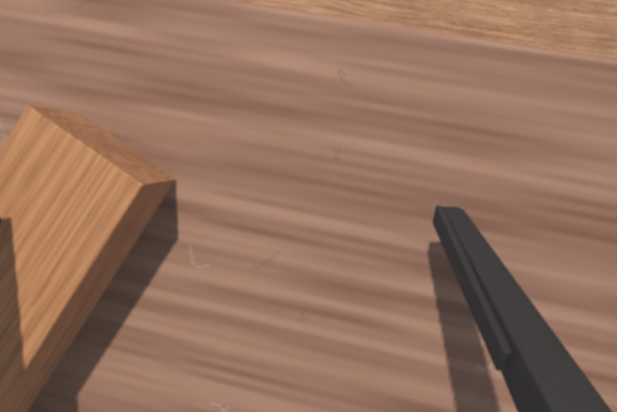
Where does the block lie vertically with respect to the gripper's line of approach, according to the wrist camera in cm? Down by 1.5 cm
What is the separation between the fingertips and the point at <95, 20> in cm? Approx. 6.6 cm
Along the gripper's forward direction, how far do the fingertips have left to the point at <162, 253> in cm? Approx. 1.3 cm
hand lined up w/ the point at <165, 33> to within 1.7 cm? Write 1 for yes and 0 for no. 0
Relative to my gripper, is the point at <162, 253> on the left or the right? Left
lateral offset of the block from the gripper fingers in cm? Left by 4.3 cm
